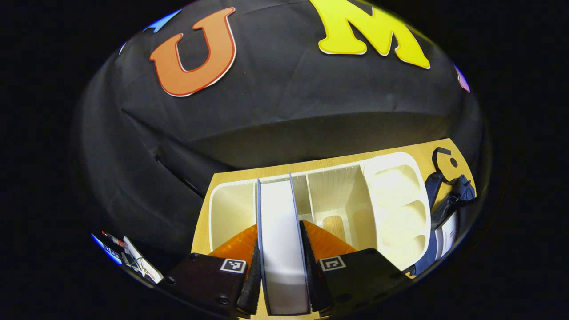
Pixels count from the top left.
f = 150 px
Say the depth of point (x=302, y=130).
=> ~34.7 cm
Say the depth of the white bookshelf at (x=337, y=196).
=> ~24.7 cm
Say the depth of point (x=201, y=170).
=> ~52.8 cm
Say the depth of the book at (x=277, y=204).
=> ~12.6 cm
